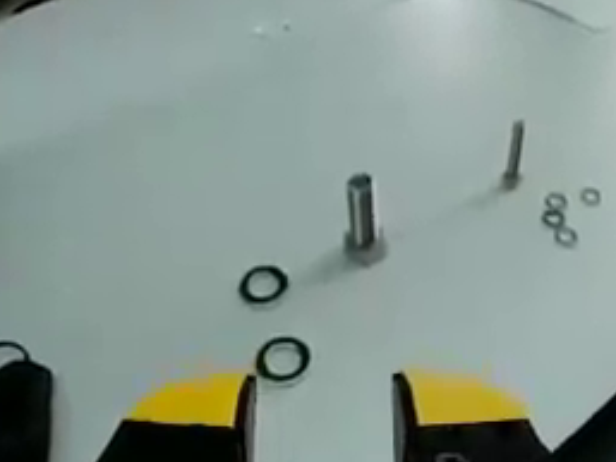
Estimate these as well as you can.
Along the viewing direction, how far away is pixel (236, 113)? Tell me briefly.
Measured from the camera, pixel (236, 113) is 531 mm away.
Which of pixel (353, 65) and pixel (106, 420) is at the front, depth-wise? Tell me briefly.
Looking at pixel (353, 65) and pixel (106, 420), what sits nearer the lens is pixel (106, 420).
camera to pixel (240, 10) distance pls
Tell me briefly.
The depth of pixel (240, 10) is 739 mm.
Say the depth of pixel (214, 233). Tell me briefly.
The z-distance from the camera to pixel (214, 233) is 414 mm.
